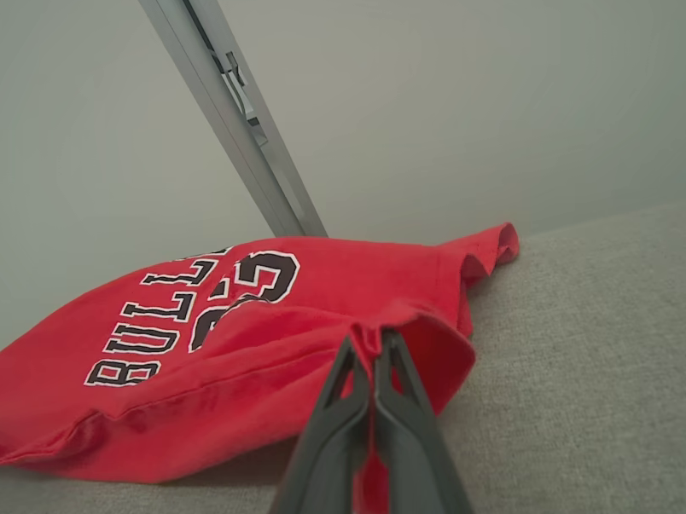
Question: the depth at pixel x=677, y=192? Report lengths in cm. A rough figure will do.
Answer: 46 centimetres

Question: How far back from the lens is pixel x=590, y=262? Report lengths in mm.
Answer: 240 millimetres

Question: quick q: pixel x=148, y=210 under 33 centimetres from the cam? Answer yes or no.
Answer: no

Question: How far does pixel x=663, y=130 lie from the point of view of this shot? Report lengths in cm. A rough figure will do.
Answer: 43 centimetres

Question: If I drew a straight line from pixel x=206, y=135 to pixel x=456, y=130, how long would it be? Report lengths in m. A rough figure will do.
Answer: 0.30 metres

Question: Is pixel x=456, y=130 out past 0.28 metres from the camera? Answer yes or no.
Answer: yes

